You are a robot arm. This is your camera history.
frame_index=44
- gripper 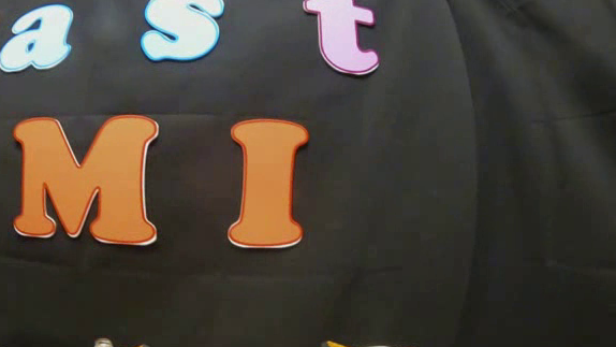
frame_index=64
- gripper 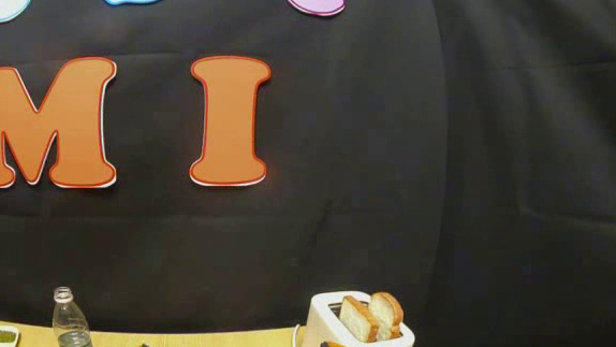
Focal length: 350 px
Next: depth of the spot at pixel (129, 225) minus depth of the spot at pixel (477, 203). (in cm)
Looks like -12.0 cm.
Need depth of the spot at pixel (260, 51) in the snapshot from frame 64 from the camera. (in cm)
The camera is 71.5 cm from the spot at pixel (260, 51) in the snapshot from frame 64.
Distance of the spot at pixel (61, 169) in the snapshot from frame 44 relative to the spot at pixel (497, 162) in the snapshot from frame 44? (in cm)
Just about 106.3 cm.
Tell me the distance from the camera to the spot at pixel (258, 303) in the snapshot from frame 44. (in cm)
About 72.0 cm from the camera.
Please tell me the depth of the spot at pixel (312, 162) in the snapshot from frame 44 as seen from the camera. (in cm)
The camera is 78.1 cm from the spot at pixel (312, 162) in the snapshot from frame 44.
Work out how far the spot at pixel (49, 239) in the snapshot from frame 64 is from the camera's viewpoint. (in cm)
The depth is 57.8 cm.
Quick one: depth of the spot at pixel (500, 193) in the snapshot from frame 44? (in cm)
Somewhere near 79.2 cm.
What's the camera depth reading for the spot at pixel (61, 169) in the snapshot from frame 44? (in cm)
About 61.5 cm.
